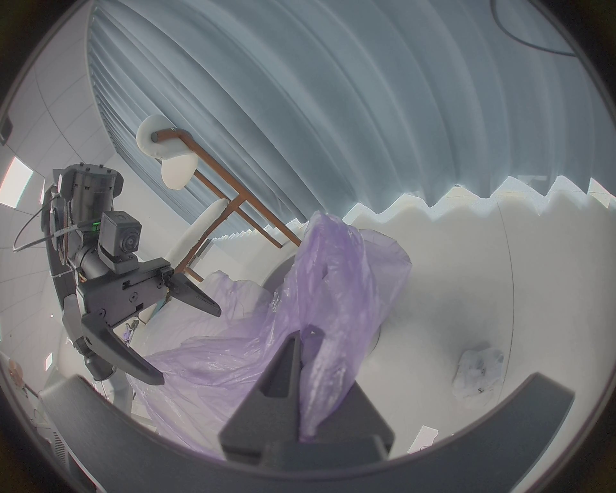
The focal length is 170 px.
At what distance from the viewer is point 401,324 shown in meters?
0.340

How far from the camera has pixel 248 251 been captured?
1.276 metres

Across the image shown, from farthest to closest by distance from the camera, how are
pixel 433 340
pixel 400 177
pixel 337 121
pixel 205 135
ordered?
pixel 205 135 → pixel 400 177 → pixel 337 121 → pixel 433 340

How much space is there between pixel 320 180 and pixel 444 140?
1.409 ft

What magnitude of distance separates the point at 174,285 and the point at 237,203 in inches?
16.31

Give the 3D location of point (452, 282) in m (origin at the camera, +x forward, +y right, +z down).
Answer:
(0.311, 0.344, 0.083)

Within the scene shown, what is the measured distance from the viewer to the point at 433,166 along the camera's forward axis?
365 mm

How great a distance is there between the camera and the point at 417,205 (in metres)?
0.523

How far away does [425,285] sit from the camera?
0.355m

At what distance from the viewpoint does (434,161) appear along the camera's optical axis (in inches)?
13.97

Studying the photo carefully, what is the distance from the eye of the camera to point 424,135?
0.312m

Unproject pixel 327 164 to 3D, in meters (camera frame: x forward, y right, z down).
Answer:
(0.594, 0.079, -0.315)

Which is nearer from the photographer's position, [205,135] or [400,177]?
[400,177]

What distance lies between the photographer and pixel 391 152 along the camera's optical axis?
45.9cm

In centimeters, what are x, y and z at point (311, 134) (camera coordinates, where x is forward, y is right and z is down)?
(51.3, 1.4, -38.9)

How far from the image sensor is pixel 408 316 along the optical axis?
33.9 cm

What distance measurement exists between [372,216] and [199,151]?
0.658 meters

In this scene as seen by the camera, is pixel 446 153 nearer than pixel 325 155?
Yes

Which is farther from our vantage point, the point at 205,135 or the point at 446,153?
the point at 205,135

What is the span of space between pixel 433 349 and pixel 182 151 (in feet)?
2.589

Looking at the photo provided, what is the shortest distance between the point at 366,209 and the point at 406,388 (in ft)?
2.102

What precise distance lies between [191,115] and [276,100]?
20.71 inches

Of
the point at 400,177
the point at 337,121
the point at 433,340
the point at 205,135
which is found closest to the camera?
the point at 433,340
